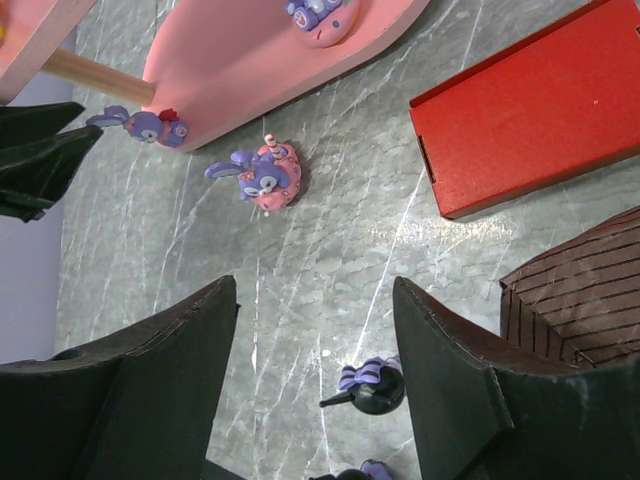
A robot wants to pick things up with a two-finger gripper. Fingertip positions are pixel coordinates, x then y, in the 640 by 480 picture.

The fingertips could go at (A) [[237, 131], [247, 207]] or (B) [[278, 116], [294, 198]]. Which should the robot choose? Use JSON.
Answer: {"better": "A", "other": "misses"}

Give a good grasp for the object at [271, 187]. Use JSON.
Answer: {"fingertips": [[227, 188], [254, 139]]}

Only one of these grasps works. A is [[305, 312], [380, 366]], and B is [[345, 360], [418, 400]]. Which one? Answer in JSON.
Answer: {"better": "B", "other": "finger_hits_object"}

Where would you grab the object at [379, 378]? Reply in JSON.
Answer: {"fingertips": [[360, 342], [397, 429]]}

